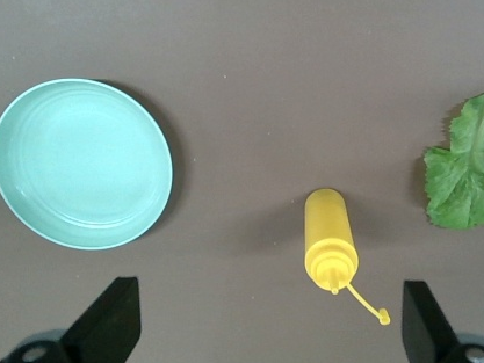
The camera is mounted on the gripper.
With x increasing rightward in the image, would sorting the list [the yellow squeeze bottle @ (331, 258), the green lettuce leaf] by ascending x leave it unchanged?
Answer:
yes
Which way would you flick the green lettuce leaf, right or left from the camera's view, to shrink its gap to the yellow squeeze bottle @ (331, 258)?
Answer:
left
